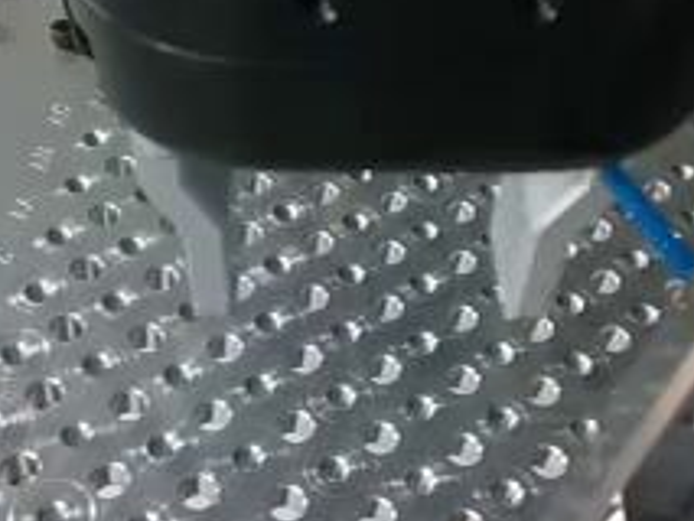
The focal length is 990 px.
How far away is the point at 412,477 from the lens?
0.765 feet

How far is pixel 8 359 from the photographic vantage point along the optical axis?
0.783 ft

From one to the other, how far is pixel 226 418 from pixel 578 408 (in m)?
0.09

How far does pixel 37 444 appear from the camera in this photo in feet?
0.74

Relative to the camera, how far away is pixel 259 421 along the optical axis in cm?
23.6

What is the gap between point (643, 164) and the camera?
1.030 feet

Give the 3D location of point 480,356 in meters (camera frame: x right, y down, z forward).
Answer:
(0.034, 0.025, 0.257)

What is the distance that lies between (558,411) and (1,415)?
0.440ft

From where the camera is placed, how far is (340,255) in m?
0.27

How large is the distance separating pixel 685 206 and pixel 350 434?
13.5cm

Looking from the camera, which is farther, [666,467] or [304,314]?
[304,314]

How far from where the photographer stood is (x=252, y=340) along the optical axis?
25.1 cm

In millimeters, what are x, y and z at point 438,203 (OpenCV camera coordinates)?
(27, -17, 292)

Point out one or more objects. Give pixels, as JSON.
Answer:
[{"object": "post", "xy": [692, 366]}]

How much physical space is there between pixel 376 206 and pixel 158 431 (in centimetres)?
9.6

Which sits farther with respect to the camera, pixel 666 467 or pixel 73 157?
pixel 73 157

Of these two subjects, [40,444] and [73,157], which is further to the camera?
[73,157]

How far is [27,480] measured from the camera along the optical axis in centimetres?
21.9
